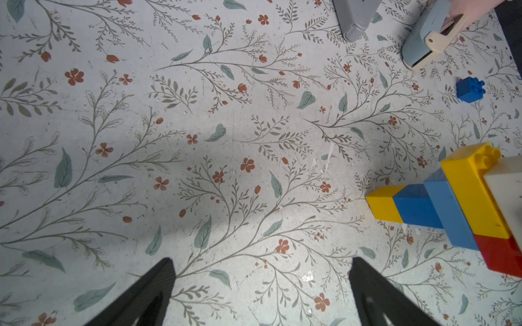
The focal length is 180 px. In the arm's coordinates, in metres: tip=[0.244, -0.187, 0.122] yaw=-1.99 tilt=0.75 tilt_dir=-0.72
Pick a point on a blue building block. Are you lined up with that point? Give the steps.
Blue building block: at (443, 197)
Going straight down, the gripper lands at: (233, 237)
Offset right in the picture ~ 0.173 m
Offset up in the picture ~ 0.036 m
Picture right, in the arm's axes = (cos(yaw), sin(yaw)) = (cos(-1.99), sin(-1.99)) = (-0.407, -0.913)
Picture up, in the arm's axes = (-sin(yaw), cos(yaw)) = (0.913, -0.407)
Move = offset right * picture right + offset up * picture up = 0.173 * (-0.407, -0.913) + 0.036 * (0.913, -0.407) = (-0.038, -0.173) m
Goal = tip + move = (0.244, -0.187) + (-0.038, -0.173) = (0.206, -0.360) m
Length of the move = sqrt((-0.038)**2 + (-0.173)**2) = 0.177 m
Lined up (within 0.02 m)? 0.177 >= 0.02, so no
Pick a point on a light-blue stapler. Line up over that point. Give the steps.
Light-blue stapler: at (426, 43)
Going straight down, the gripper lands at: (233, 237)
Offset right in the picture ~ 0.286 m
Offset up in the picture ~ 0.262 m
Picture right, in the arm's axes = (cos(yaw), sin(yaw)) = (cos(-1.99), sin(-1.99)) = (-0.407, -0.913)
Picture up, in the arm's axes = (-sin(yaw), cos(yaw)) = (0.913, -0.407)
Move = offset right * picture right + offset up * picture up = 0.286 * (-0.407, -0.913) + 0.262 * (0.913, -0.407) = (0.123, -0.368) m
Goal = tip + move = (0.244, -0.187) + (0.123, -0.368) = (0.367, -0.555) m
Length of the move = sqrt(0.123**2 + (-0.368)**2) = 0.388 m
Lined up to begin with (within 0.02 m)? 0.388 >= 0.02, so no
